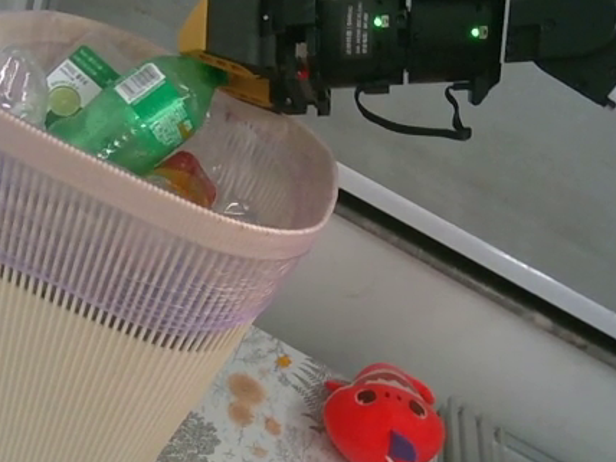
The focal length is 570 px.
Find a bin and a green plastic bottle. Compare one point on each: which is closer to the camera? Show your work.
Bin: at (91, 297), depth ≈ 32.5 cm
Green plastic bottle: at (146, 114), depth ≈ 36.5 cm
Compare the depths: 32.5 < 36.5
Closer to the camera: bin
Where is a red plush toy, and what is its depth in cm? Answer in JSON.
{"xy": [382, 420], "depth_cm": 57.8}
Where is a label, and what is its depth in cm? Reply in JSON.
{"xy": [78, 81], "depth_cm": 42.0}
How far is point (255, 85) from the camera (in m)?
0.406
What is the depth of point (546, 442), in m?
0.859
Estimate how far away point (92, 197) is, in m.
0.284
